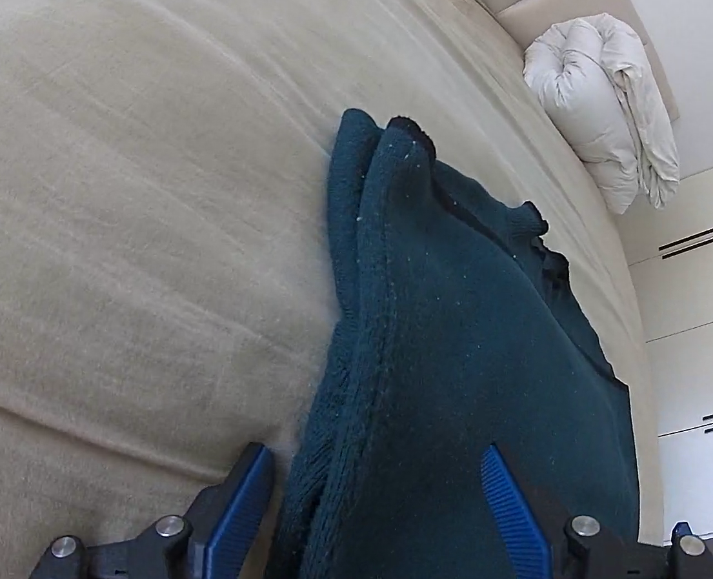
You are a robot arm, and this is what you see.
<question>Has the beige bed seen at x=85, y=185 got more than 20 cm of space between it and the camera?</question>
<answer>No.</answer>
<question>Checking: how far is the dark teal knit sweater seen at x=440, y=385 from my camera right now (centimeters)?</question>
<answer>14</answer>
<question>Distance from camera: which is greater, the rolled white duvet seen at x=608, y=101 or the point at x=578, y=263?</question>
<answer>rolled white duvet seen at x=608, y=101</answer>
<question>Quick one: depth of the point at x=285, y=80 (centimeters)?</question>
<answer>16</answer>
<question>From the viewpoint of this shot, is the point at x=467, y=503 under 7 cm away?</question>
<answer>No.</answer>
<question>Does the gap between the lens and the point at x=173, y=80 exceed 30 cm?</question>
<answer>No.</answer>
